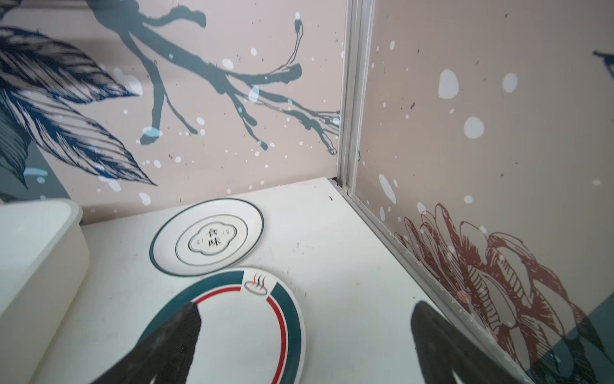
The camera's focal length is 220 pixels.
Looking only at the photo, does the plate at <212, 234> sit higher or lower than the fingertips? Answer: higher
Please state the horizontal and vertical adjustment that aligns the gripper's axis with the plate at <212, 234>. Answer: left: 171 millimeters and down: 154 millimeters
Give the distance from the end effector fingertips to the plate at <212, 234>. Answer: 341 millimeters
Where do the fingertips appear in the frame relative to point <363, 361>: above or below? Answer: above
